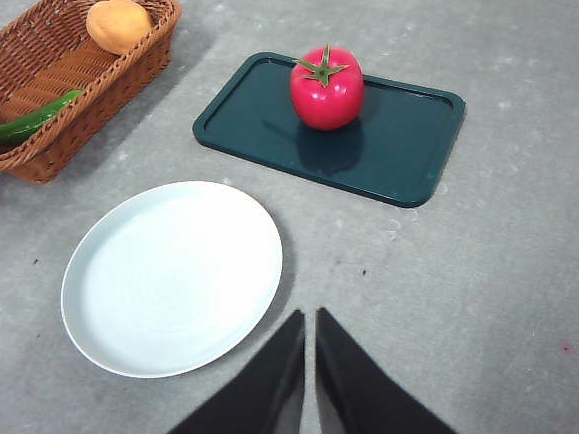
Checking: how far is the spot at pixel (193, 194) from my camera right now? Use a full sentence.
From the viewpoint of this photo, the spot at pixel (193, 194) is 43.5 cm away.
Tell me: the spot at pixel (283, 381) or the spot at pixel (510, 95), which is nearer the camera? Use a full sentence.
Depth-wise, of the spot at pixel (283, 381) and the spot at pixel (510, 95), the nearer is the spot at pixel (283, 381).
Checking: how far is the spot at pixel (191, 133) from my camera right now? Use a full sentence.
The image puts the spot at pixel (191, 133) at a depth of 50.6 cm.
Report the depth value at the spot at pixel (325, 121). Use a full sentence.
In camera coordinates, the spot at pixel (325, 121) has a depth of 45.0 cm.
